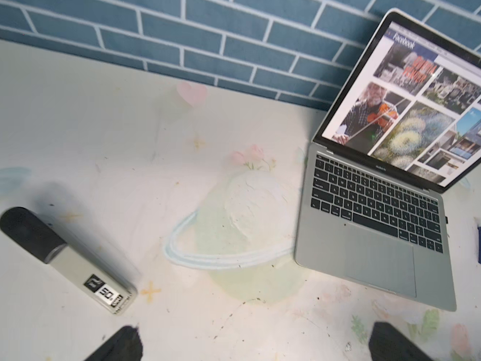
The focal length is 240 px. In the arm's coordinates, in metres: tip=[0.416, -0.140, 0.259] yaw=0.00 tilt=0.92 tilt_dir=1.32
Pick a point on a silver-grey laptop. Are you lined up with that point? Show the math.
Silver-grey laptop: at (378, 254)
Spot straight below the gripper: (196, 311)
Offset right in the image ≈ 0.295 m
Offset up in the image ≈ 0.076 m
Image right, in the arm's axes = (cos(yaw), sin(yaw)) = (cos(0.00), sin(0.00)) = (1.000, 0.000)
Image up, in the arm's axes = (-sin(yaw), cos(yaw)) = (0.000, 1.000)
Move = offset right · image right + offset up · image up = 0.295 · (1.000, 0.000) + 0.076 · (0.000, 1.000) = (0.295, 0.076) m
New position = tip + move = (0.416, -0.140) + (0.295, 0.076) = (0.711, -0.064) m
Length of the move = √(0.295² + 0.076²) = 0.305 m
Lined up (within 0.02 m)? 0.305 ≥ 0.02, so no
